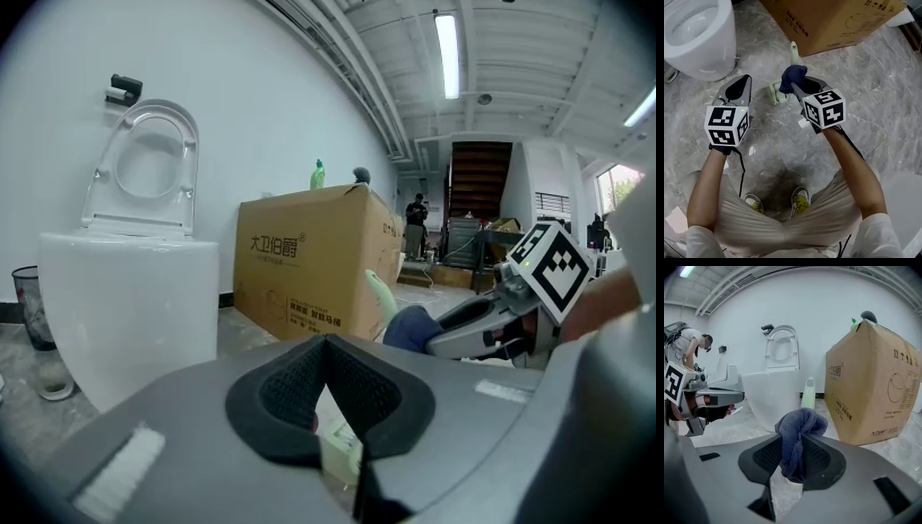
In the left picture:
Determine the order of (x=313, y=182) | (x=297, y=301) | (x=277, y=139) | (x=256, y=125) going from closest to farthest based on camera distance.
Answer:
1. (x=297, y=301)
2. (x=313, y=182)
3. (x=256, y=125)
4. (x=277, y=139)

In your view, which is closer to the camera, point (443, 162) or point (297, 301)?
point (297, 301)

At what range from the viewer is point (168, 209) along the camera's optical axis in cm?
42.9

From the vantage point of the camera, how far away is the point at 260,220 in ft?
2.58

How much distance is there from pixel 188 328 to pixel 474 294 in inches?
108.79

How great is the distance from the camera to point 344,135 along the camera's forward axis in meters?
1.75

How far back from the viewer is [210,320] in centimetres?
23.9

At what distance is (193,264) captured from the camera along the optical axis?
183 mm

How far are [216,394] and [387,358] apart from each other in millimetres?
74

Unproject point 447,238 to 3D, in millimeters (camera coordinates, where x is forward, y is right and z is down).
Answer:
(2617, 2087, -402)

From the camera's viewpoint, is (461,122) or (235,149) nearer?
(235,149)

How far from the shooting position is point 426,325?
17.3 centimetres

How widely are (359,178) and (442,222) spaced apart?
434.6cm

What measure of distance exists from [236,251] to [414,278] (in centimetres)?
230.4

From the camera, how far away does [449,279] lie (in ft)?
7.89

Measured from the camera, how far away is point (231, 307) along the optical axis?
3.176 feet

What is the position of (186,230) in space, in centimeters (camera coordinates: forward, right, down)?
(48.1, -49.1, -10.1)

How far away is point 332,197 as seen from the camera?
21.66 inches

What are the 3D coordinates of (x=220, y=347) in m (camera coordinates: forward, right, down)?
(0.574, -0.419, 0.348)

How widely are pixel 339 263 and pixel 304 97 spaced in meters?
1.64

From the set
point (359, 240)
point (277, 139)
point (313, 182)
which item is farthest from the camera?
point (277, 139)

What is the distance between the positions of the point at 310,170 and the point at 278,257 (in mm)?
1071
